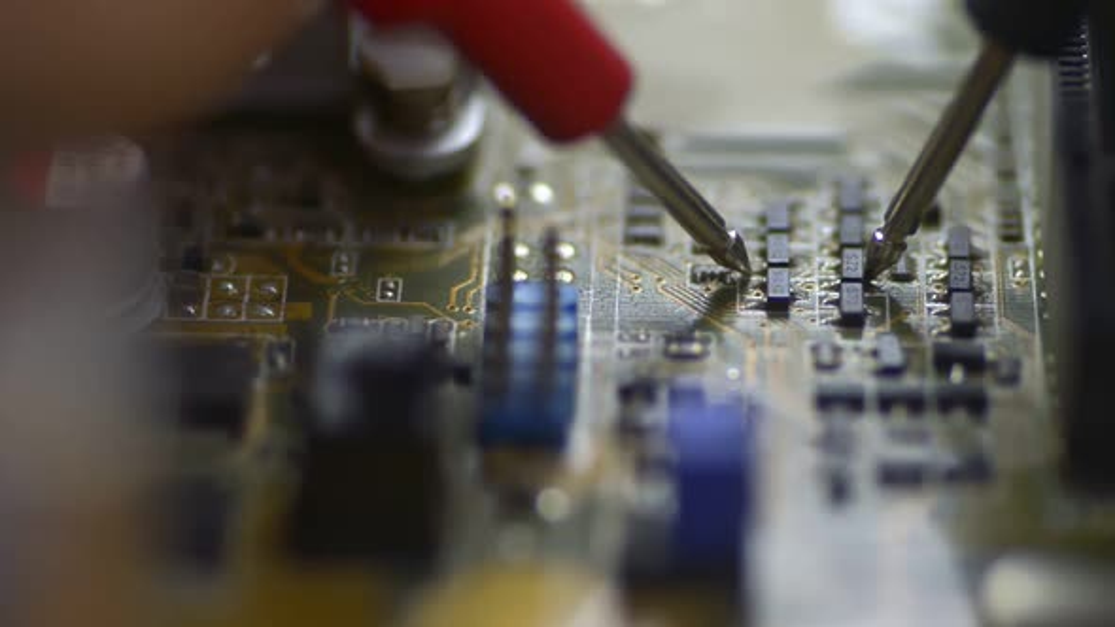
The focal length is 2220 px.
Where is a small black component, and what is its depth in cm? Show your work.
Position in the image: (373, 456)
Edges: (361, 561), (382, 344)
Span in pixels = sqrt((382 - 361)^2 + (561 - 344)^2) = 218 px
Physical span ≈ 1.2 cm
Distance from the camera = focal length * physical span / span in pixels = 2220 * 1.2 / 218 = 12.2 cm
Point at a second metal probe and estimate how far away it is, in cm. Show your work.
Position in the image: (938, 157)
Edges: (868, 276), (1002, 46)
Span in pixels = sqrt((1002 - 868)^2 + (276 - 46)^2) = 266 px
Physical span ≈ 1.6 cm
Distance from the camera = focal length * physical span / span in pixels = 2220 * 1.6 / 266 = 13.4 cm
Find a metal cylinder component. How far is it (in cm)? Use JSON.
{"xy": [416, 102], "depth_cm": 13.9}
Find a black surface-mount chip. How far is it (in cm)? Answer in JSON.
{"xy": [212, 384], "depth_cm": 12.5}
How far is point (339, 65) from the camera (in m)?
0.145
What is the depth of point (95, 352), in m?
0.128
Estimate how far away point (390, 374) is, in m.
0.118
